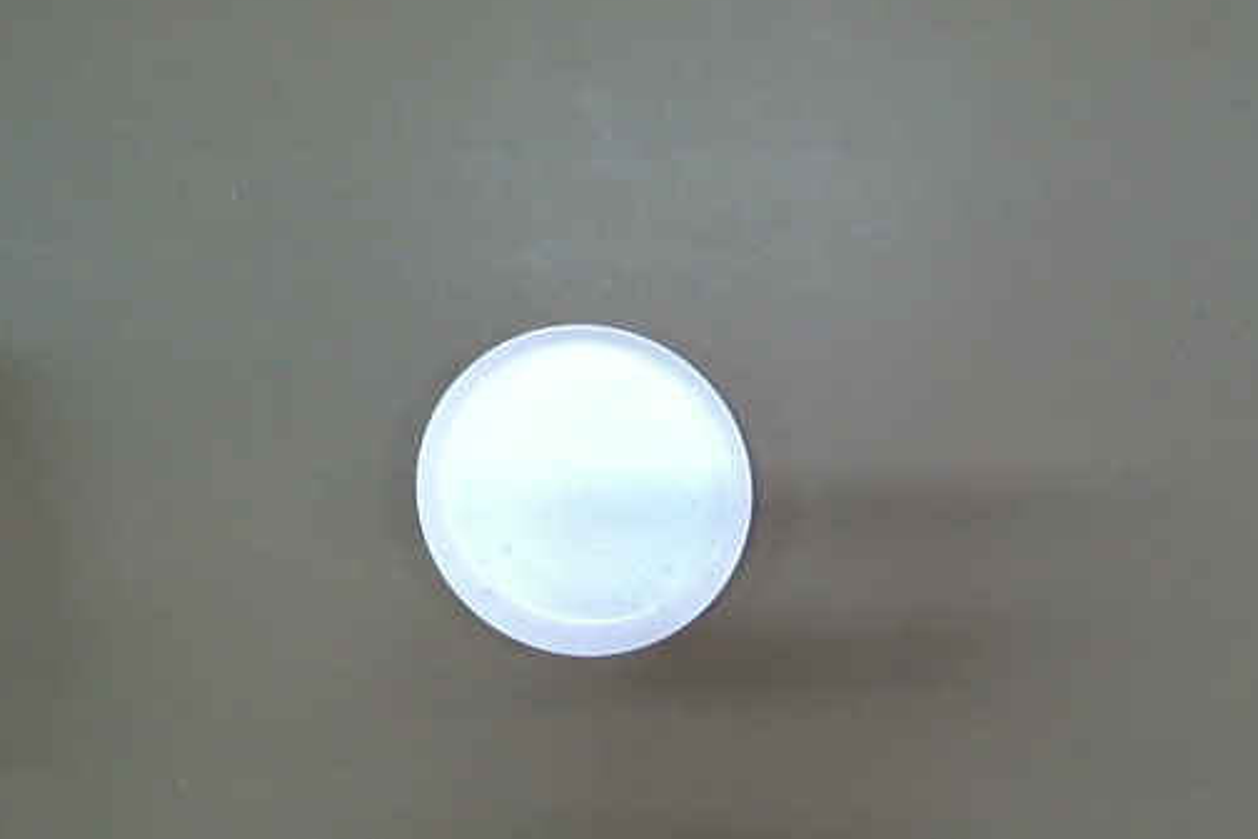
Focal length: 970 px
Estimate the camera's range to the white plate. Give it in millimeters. The z-distance from the camera to the white plate is 547 millimetres.
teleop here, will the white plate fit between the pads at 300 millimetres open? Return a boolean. true
